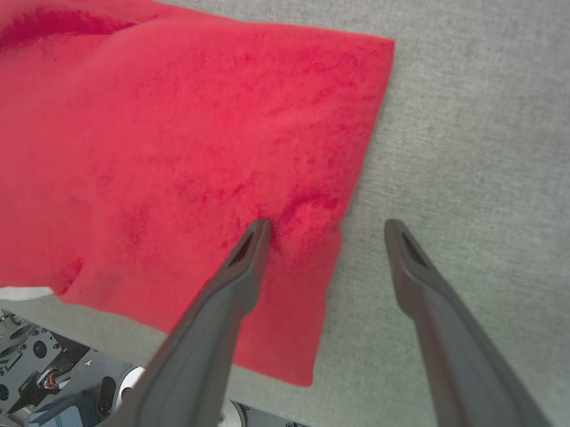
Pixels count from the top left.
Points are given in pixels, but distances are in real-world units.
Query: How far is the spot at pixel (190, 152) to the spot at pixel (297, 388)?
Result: about 13 centimeters
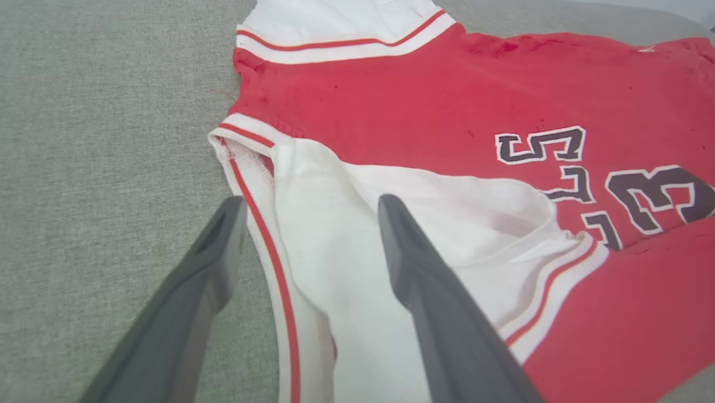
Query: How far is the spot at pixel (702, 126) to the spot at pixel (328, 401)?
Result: about 37 centimeters
